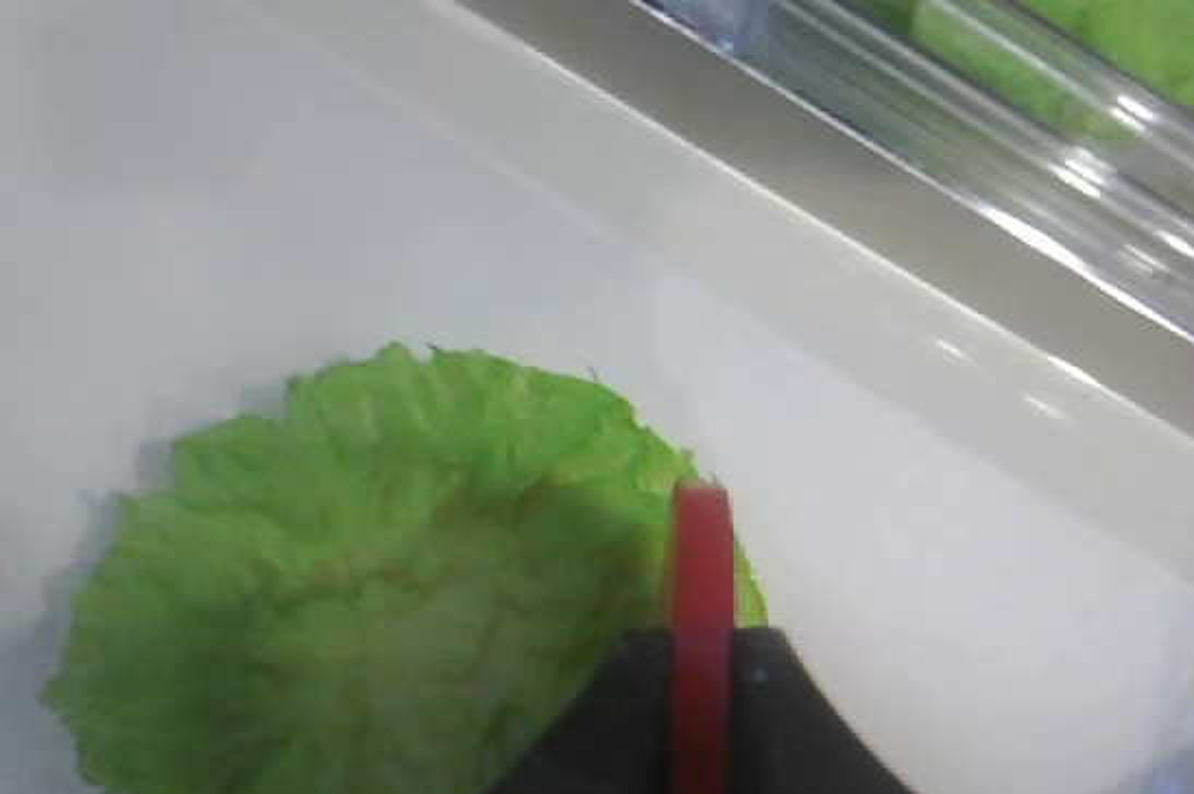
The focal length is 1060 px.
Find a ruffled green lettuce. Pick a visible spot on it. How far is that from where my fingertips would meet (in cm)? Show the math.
Where the fingertips would meet: pixel (700, 708), depth ≈ 12.2 cm
Ruffled green lettuce: pixel (348, 699), depth ≈ 18.6 cm
Ahead = object depth − fingertip depth = 18.6 − 12.2 = 6.4 cm
Right of the fingertips ≈ -6.1 cm
Down from the fingertips ≈ 1.1 cm
Distance = √(ahead² + right² + down²) = √(6.4² + (-6.1)² + 1.1²) = 8.9 cm
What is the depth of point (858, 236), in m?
0.229
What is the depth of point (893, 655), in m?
0.228
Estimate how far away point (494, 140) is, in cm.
21.6
